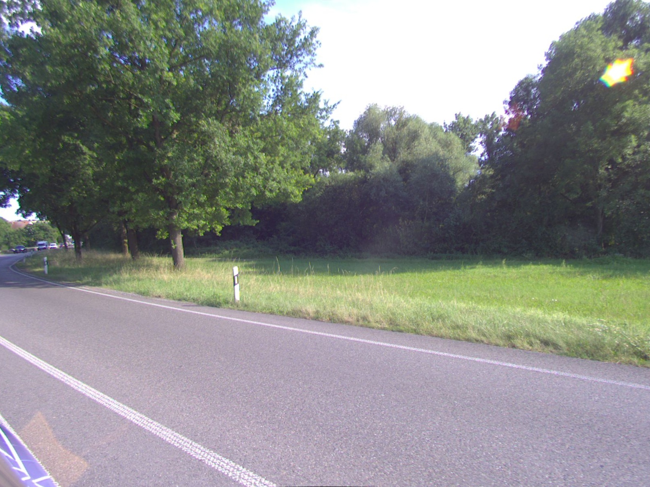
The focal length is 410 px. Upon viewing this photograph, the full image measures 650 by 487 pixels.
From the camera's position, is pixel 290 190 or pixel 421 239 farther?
pixel 421 239

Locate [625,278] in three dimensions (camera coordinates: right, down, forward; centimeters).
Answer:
(1309, 147, 1750)

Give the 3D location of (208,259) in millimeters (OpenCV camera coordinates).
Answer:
(-11823, 1602, 41145)

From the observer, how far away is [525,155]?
30091mm

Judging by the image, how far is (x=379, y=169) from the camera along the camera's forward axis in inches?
1331

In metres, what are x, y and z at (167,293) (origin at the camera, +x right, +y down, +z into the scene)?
(-4.91, 1.52, 12.72)

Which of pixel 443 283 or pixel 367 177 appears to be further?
pixel 367 177

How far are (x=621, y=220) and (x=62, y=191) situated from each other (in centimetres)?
4152

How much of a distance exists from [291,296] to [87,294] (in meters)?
7.07

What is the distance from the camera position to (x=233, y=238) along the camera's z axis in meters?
56.3

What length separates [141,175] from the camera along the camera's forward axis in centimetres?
1986

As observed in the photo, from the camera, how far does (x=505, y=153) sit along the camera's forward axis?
3274 centimetres

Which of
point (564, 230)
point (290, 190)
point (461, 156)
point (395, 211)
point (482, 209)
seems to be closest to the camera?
point (290, 190)

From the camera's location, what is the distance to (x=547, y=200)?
2854 cm

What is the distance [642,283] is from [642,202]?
654 inches

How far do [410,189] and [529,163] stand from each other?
32.6 feet

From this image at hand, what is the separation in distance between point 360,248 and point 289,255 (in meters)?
8.04

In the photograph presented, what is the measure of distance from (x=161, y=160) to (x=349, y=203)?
74.1ft

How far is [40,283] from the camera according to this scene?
18581 mm

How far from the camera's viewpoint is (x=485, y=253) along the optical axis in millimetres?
30598

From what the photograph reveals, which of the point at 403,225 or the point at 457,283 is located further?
the point at 403,225

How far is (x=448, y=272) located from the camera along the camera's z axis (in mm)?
22881

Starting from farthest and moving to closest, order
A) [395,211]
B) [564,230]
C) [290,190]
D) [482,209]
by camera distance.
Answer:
[395,211], [482,209], [564,230], [290,190]
